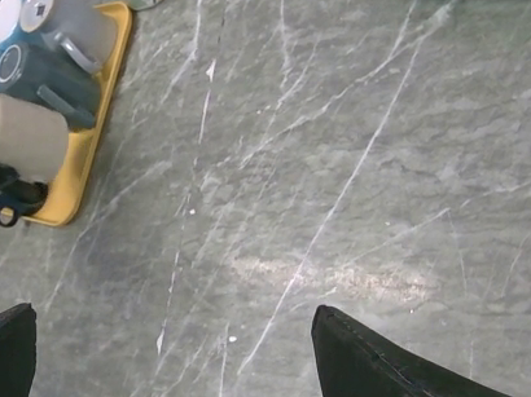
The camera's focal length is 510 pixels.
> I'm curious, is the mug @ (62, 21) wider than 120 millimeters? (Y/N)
N.
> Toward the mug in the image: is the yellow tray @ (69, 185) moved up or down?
Up.
